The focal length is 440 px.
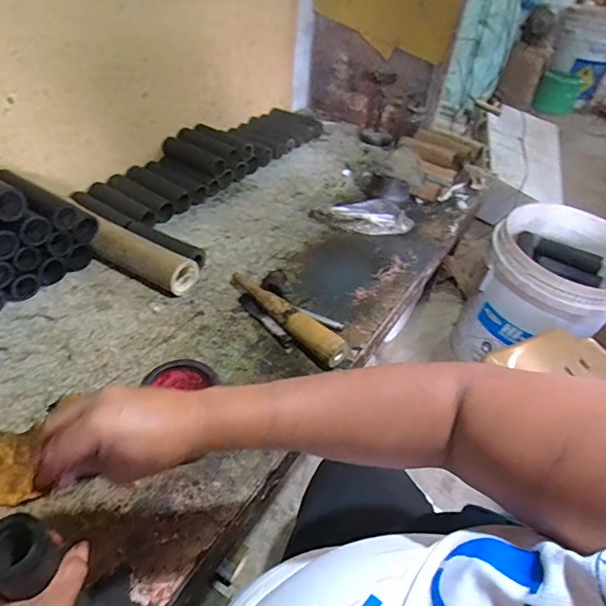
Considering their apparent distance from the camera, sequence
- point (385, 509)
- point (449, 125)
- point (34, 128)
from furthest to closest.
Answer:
point (449, 125), point (34, 128), point (385, 509)

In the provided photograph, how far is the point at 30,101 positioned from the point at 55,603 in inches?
34.39

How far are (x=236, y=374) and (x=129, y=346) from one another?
19.2 centimetres

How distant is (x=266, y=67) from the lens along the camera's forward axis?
4.444ft

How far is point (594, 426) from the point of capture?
0.868 feet

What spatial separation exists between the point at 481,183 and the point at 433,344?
0.594 m

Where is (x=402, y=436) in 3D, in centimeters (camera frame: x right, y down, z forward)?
(8.2, 10.9, 35.9)

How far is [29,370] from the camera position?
69.0 cm

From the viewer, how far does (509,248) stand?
118.8 cm

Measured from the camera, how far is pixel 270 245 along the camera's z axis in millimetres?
1004

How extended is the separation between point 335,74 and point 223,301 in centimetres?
107.6

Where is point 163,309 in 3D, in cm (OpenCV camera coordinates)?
(-26.2, 1.2, 82.0)

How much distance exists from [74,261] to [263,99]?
33.87 inches

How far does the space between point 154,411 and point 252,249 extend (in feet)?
2.212

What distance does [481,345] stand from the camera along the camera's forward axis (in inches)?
55.79

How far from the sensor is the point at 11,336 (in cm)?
74.1

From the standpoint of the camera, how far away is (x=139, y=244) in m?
0.844

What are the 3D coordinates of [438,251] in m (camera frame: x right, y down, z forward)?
(0.339, -0.128, 1.093)

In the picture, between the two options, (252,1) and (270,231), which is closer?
(270,231)

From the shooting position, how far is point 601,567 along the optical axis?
20.6cm

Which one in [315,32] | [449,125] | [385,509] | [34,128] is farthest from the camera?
[449,125]

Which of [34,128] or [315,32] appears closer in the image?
[34,128]
